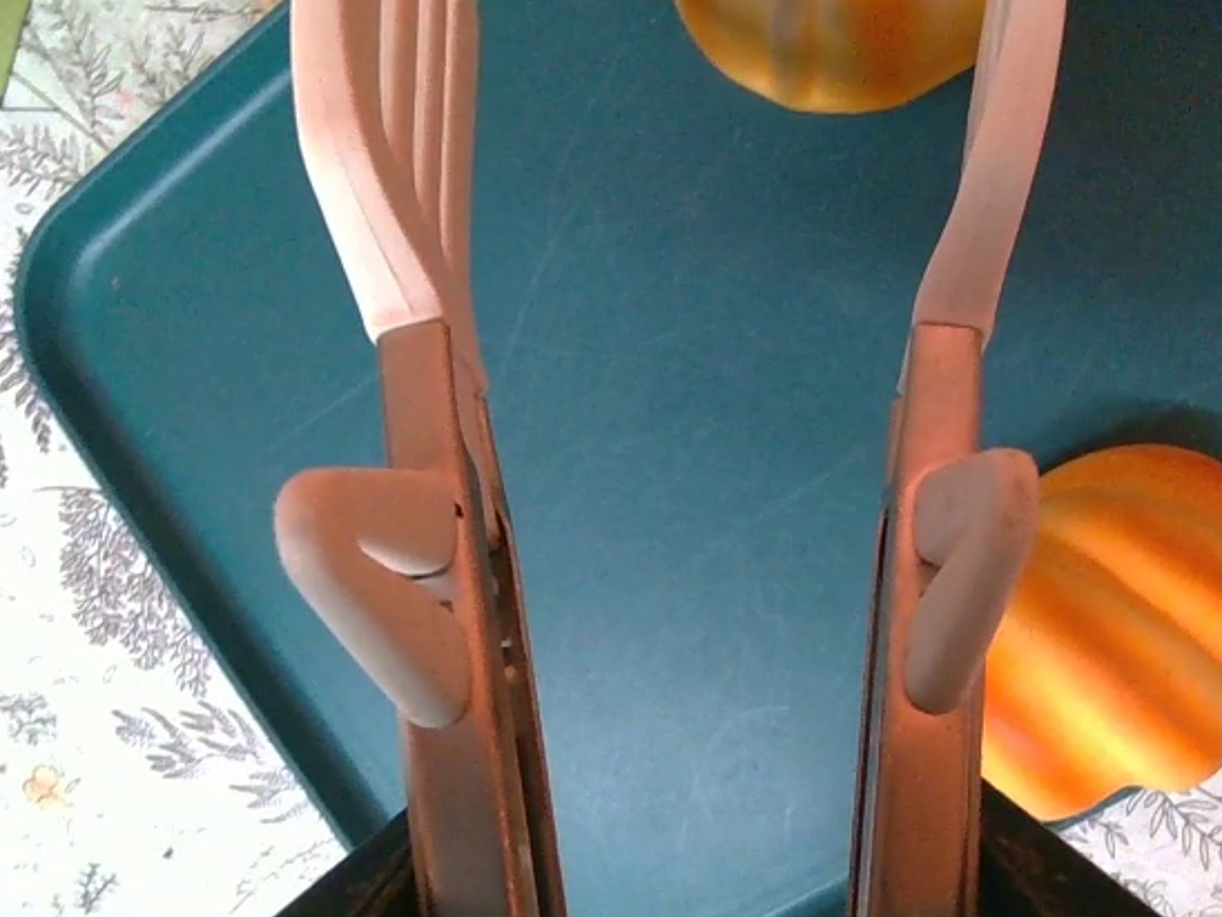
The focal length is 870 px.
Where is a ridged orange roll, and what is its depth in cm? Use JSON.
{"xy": [1129, 623], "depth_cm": 16.5}
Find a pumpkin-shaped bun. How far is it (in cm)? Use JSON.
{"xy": [828, 41], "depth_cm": 17.5}
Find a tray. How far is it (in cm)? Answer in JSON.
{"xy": [683, 433], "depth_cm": 21.6}
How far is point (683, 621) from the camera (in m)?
0.222
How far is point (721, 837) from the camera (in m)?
0.230
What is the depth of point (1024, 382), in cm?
20.5
